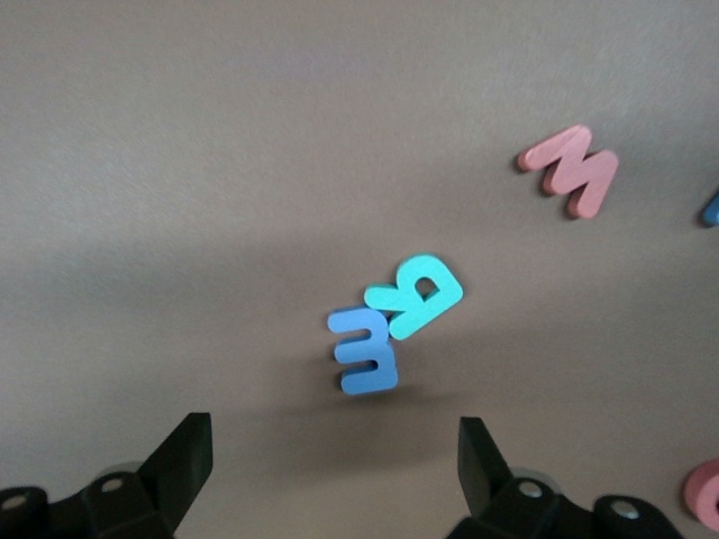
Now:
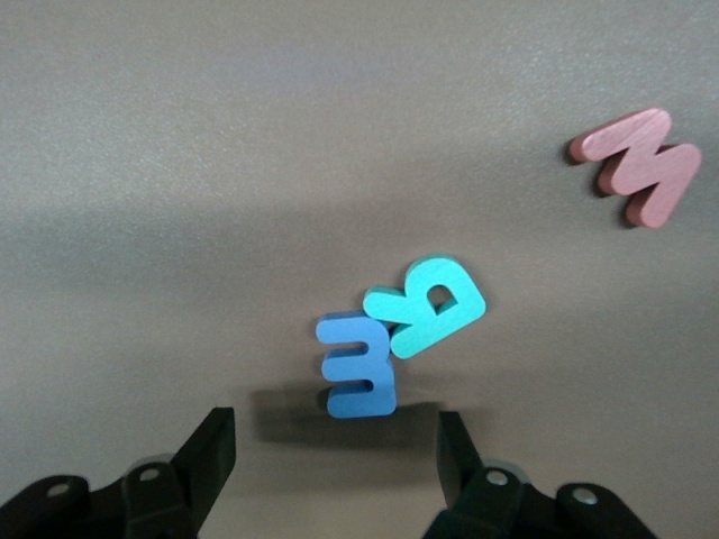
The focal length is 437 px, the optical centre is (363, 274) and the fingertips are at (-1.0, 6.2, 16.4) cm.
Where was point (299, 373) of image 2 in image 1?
[316, 361]
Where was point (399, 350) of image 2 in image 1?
[396, 333]
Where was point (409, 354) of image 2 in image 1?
[405, 335]
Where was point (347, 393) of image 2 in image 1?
[357, 373]
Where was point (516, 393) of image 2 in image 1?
[495, 363]
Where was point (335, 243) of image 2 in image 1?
[337, 250]
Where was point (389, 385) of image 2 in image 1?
[390, 363]
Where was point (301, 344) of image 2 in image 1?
[316, 336]
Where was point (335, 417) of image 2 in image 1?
[348, 394]
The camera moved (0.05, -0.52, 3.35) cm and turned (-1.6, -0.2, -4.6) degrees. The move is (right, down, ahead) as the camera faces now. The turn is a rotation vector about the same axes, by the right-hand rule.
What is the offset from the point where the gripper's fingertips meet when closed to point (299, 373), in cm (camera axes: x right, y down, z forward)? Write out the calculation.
Match in image 1: (316, 361)
Lens distortion: small
Corrected for the turn = (316, 361) rotated by (1.6, 0.2, 4.6) degrees = (311, 344)
Shift in y = 344 − 373 = -29 px
Pixels from centre = 344 − 274 = 70 px
Depth = (focal length × move down − pixels from centre × move ahead) ÷ shift = (437 × (-0.52) − 70 × 3.35) ÷ (-29) = (-227.24 − 234.5) ÷ (-29) = -461.74 ÷ (-29) = 15.9 cm
Right of the camera = (x − centre x) × depth ÷ focal length = (299 − 363) × 15.9 ÷ 437 = -2.3 cm
Down from the camera = (y − centre y) × depth ÷ focal length = (373 − 274) × 15.9 ÷ 437 = 3.6 cm
From the fingertips = (right, down, depth) − fingertips = (-2.3, 3.6, 15.9) − (-1.0, 6.2, 16.4) = (-1.3, -2.6, -0.5) cm
Between the fingers? no
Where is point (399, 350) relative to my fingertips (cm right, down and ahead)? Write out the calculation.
Match in image 1: (396, 333)
Lens distortion: small
Corrected for the turn = (396, 333) rotated by (1.6, 0.2, 4.6) degrees = (393, 323)
Shift in y = 323 − 350 = -27 px
Pixels from centre = 323 − 274 = 49 px
Depth = (focal length × move down − pixels from centre × move ahead) ÷ shift = (437 × (-0.52) − 49 × 3.35) ÷ (-27) = (-227.24 − 164.15) ÷ (-27) = -391.39 ÷ (-27) = 14.5 cm
Right of the camera = (x − centre x) × depth ÷ focal length = (399 − 363) × 14.5 ÷ 437 = 1.2 cm
Down from the camera = (y − centre y) × depth ÷ focal length = (350 − 274) × 14.5 ÷ 437 = 2.5 cm
From the fingertips = (right, down, depth) − fingertips = (1.2, 2.5, 14.5) − (-1.0, 6.2, 16.4) = (2.2, -3.7, -1.9) cm
Between the fingers? no
